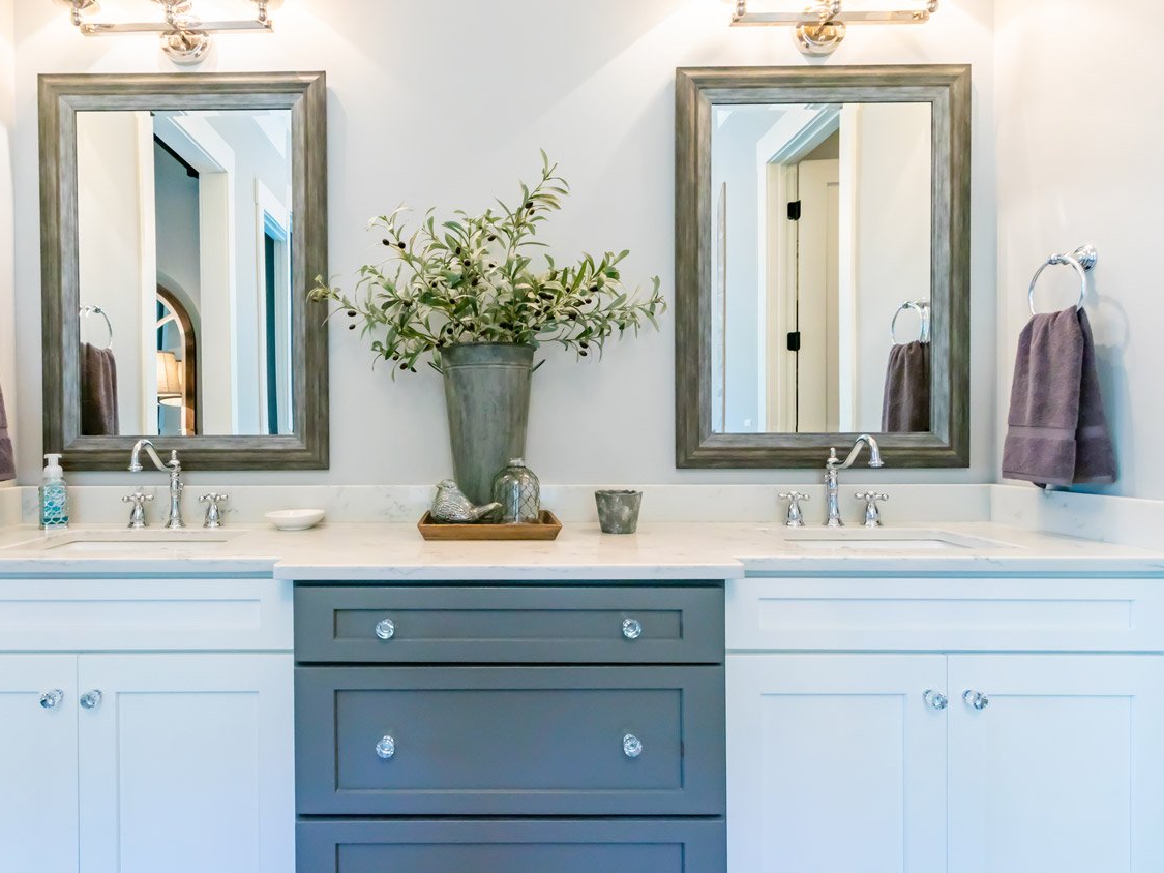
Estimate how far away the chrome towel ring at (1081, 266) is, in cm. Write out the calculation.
Opposite edges: (1028, 284), (1088, 284)
True size ≈ 12.3 cm
Size in pixels = 1088 - 1028 = 60 px
Focal length ≈ 730 px
Distance from the camera = focal length * true size / size in pixels = 730 * 12.3 / 60 = 149.7 cm
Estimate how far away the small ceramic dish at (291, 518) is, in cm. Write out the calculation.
Opposite edges: (265, 517), (325, 515)
True size ≈ 14.0 cm
Size in pixels = sqrt((325 - 265)^2 + (517 - 515)^2) = 60 px
Distance from the camera = focal length * true size / size in pixels = 730 * 14.0 / 60 = 170.3 cm
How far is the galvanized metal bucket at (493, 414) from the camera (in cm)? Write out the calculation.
Opposite edges: (485, 343), (485, 504)
True size ≈ 37.0 cm
Size in pixels = 504 - 343 = 161 px
Distance from the camera = focal length * true size / size in pixels = 730 * 37.0 / 161 = 167.8 cm
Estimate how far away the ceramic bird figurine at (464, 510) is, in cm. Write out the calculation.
Opposite edges: (431, 505), (500, 506)
True size ≈ 15.2 cm
Size in pixels = sqrt((500 - 431)^2 + (506 - 505)^2) = 69 px
Distance from the camera = focal length * true size / size in pixels = 730 * 15.2 / 69 = 160.8 cm
